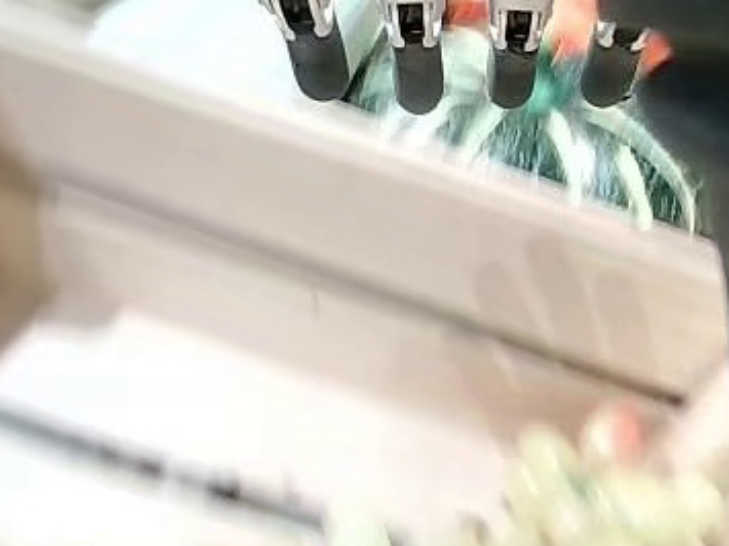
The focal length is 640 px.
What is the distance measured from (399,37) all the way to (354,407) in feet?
0.614

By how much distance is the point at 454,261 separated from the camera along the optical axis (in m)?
0.283

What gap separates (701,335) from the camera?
0.851 ft

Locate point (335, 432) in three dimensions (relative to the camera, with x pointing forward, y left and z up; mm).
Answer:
(290, 11, -69)

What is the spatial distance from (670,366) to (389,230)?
140 mm

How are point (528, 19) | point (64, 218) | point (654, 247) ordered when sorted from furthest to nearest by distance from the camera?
point (64, 218)
point (654, 247)
point (528, 19)

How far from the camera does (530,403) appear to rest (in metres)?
0.307

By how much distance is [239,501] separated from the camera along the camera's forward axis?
260 millimetres

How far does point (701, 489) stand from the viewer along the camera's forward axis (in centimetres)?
23.8

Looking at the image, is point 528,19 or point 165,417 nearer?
point 528,19

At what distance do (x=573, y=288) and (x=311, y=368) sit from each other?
12.7 centimetres

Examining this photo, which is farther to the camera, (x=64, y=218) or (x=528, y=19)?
(x=64, y=218)

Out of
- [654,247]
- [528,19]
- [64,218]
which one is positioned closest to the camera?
[528,19]

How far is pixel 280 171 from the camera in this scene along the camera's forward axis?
11.17 inches

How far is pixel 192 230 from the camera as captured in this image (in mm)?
319

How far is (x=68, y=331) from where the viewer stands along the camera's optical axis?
1.020 feet

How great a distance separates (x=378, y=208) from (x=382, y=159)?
2.4 cm

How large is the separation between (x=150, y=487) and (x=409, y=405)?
0.358ft

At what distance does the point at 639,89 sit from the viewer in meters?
0.067

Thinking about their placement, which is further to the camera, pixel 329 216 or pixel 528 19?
pixel 329 216

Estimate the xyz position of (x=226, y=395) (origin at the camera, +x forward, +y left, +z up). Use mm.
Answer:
(296, 58, -53)

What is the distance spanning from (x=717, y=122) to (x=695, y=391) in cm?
25.4

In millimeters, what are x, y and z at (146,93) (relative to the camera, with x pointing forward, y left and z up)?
(277, 87, 74)
